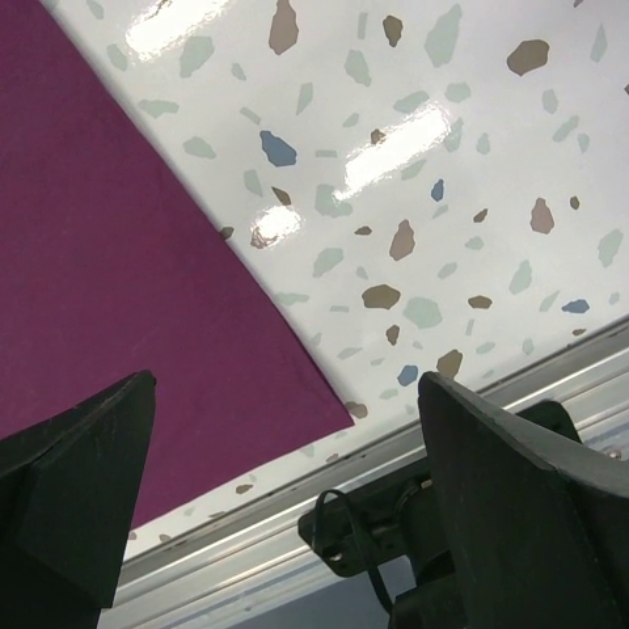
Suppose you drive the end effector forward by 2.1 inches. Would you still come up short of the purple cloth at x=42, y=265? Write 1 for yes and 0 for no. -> 1
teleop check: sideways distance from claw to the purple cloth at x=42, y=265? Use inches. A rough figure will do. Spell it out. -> left: five inches
